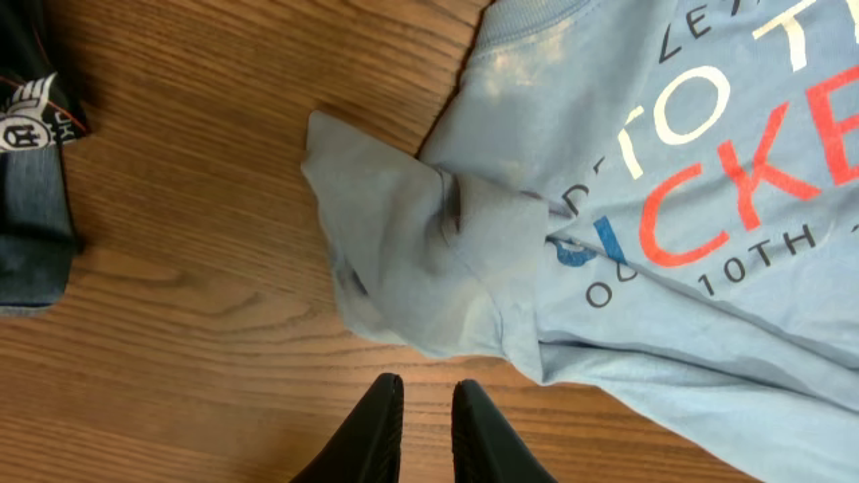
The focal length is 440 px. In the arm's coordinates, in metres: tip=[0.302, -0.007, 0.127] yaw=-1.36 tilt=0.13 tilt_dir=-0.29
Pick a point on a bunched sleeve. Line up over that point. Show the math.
Bunched sleeve: pixel (396, 248)
Going straight down, the gripper lands at: (413, 227)
Offset right in the image: about -0.007 m
Offset up in the image: about -0.011 m
Image right, in the arm's axes = (cos(yaw), sin(yaw)) = (cos(-1.36), sin(-1.36)) = (0.209, -0.978)
Image up, in the arm's axes = (-sin(yaw), cos(yaw)) = (0.978, 0.209)
Move = offset right * image right + offset up * image up = -0.007 * (0.209, -0.978) + (-0.011) * (0.978, 0.209) = (-0.012, 0.005) m
New position = tip + move = (0.302, -0.007) + (-0.012, 0.005) = (0.290, -0.002) m
Length of the move = sqrt((-0.012)^2 + 0.005^2) = 0.013 m
Already lined up (within 0.02 m)? 0.013 < 0.02, so yes
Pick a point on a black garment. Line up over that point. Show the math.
Black garment: pixel (34, 94)
Going straight down, the gripper lands at: (413, 227)
Offset right in the image: about -0.145 m
Offset up in the image: about 0.061 m
Image right, in the arm's axes = (cos(yaw), sin(yaw)) = (cos(-1.36), sin(-1.36)) = (0.209, -0.978)
Image up, in the arm's axes = (-sin(yaw), cos(yaw)) = (0.978, 0.209)
Move = offset right * image right + offset up * image up = -0.145 * (0.209, -0.978) + 0.061 * (0.978, 0.209) = (0.029, 0.155) m
New position = tip + move = (0.302, -0.007) + (0.029, 0.155) = (0.331, 0.148) m
Length of the move = sqrt(0.029^2 + 0.155^2) = 0.158 m
Already lined up (within 0.02 m)? 0.158 >= 0.02, so no
